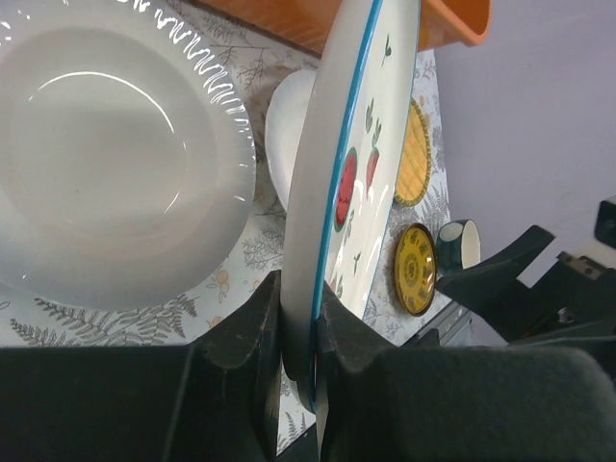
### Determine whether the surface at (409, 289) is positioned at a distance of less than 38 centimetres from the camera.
No.

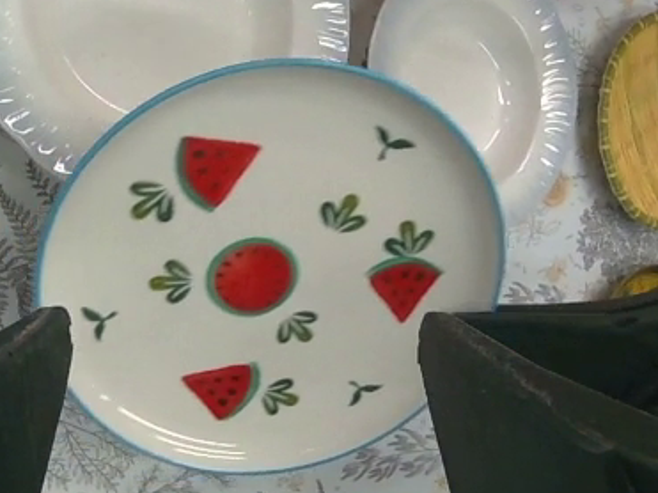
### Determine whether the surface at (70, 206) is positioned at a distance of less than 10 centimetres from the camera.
No.

